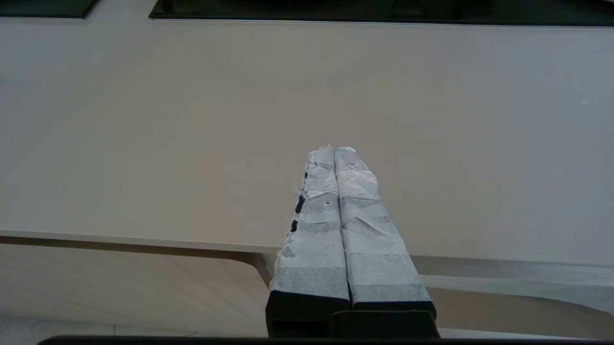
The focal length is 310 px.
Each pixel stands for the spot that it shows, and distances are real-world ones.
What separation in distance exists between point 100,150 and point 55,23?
0.24 metres

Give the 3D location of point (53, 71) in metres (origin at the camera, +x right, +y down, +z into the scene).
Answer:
(-0.285, -0.119, 0.345)

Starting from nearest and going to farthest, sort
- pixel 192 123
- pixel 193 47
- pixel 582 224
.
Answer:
pixel 582 224, pixel 192 123, pixel 193 47

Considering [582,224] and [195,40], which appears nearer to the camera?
[582,224]

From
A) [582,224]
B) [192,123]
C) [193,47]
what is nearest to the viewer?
[582,224]

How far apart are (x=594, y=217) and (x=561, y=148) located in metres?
0.07

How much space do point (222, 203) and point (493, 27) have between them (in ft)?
1.19

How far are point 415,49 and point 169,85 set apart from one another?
0.27 meters

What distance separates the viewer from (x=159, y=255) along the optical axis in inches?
9.25

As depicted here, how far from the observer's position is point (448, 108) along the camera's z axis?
29.9 centimetres

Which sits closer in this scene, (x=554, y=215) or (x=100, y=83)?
(x=554, y=215)

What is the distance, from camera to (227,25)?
377 millimetres

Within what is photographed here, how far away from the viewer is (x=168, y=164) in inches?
10.85

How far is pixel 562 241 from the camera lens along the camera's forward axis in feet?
0.75

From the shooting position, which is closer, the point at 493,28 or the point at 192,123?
the point at 192,123

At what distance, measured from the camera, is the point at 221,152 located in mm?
281

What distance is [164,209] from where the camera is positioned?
0.827 ft

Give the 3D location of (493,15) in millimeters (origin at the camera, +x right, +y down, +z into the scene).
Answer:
(221, -192, 367)

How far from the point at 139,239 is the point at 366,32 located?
320 mm

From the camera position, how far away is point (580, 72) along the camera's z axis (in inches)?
12.51

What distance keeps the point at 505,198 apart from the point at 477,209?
0.03 meters

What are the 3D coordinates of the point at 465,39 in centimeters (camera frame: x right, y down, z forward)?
(17.9, -15.7, 35.1)

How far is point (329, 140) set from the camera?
0.928ft
